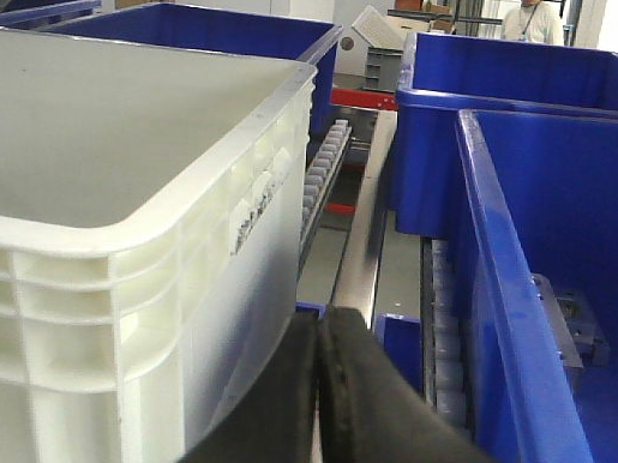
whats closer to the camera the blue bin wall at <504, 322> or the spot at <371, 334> The spot at <371, 334> is the nearer one.
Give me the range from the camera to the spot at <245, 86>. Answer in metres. 0.422 metres from the camera.
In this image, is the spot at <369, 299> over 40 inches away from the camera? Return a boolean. False
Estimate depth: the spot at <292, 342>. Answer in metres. Approximately 0.105 metres.
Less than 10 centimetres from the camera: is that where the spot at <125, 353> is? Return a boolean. False
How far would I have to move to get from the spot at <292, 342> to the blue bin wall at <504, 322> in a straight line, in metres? Roughly 0.184 metres.
